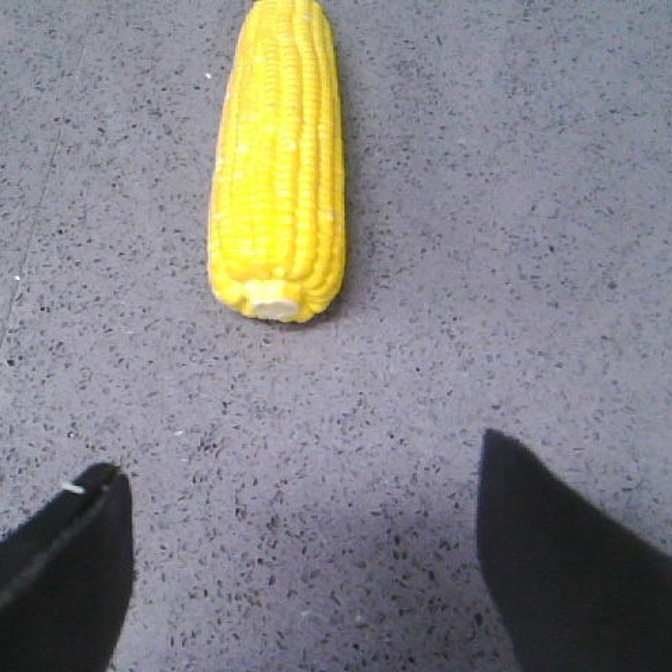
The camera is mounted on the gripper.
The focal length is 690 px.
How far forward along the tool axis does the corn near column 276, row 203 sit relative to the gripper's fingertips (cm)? About 14 cm.
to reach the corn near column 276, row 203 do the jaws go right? No.
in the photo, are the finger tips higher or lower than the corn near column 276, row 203 Lower.
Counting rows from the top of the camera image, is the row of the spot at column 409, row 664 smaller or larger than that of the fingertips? Larger.
